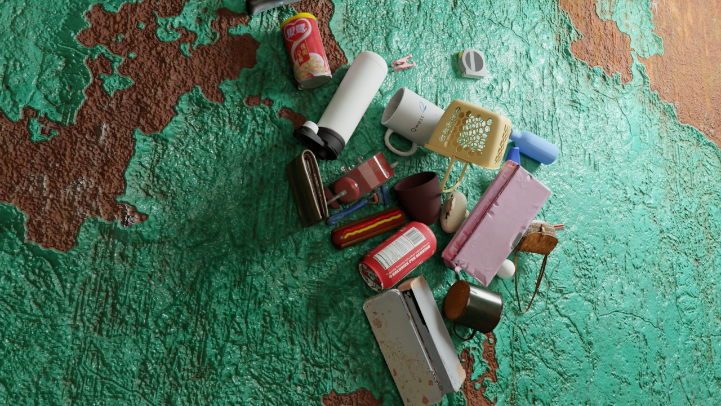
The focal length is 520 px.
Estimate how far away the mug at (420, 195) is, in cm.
99.9
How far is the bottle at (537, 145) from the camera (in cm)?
114.2
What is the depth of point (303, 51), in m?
0.918
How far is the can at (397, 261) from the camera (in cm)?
94.7
